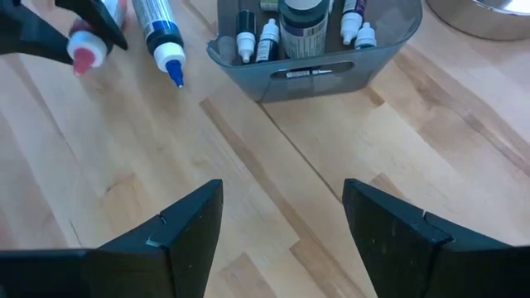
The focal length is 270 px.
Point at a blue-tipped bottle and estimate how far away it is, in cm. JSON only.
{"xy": [164, 41], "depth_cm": 24.8}
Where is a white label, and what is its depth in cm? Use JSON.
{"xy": [304, 40], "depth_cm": 19.9}
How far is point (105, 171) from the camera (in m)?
0.262
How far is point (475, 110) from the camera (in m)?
0.223
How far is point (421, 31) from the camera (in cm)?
24.4
